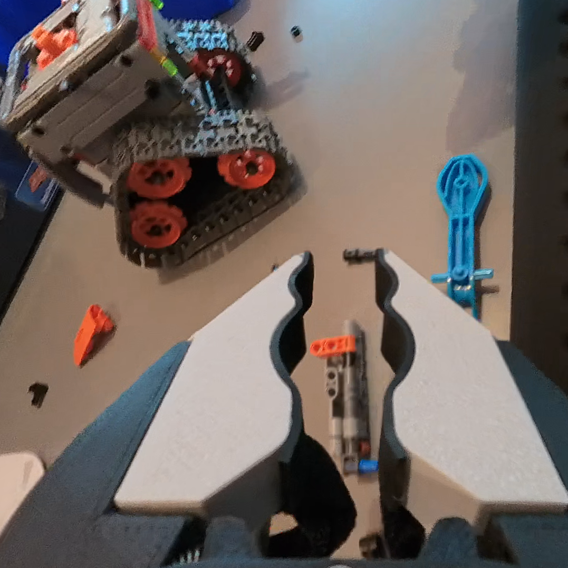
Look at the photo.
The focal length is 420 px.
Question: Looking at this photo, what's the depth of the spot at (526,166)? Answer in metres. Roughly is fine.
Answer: 0.19

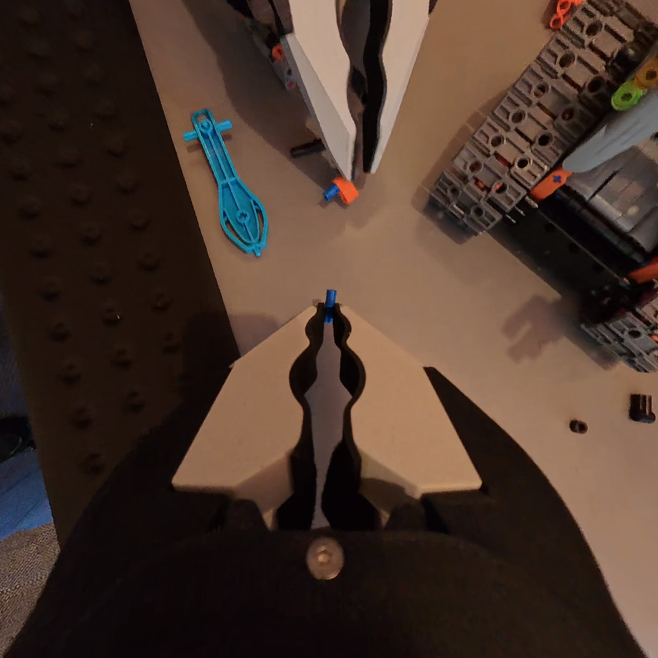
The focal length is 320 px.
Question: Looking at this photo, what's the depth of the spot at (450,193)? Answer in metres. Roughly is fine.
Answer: 0.17

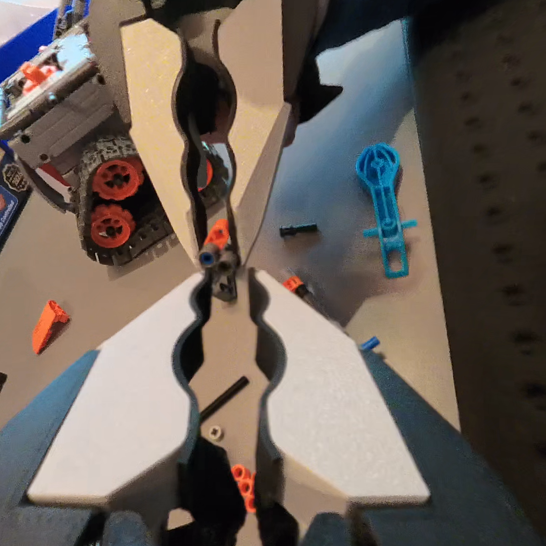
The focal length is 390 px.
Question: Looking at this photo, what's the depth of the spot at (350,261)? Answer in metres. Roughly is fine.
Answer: 0.24

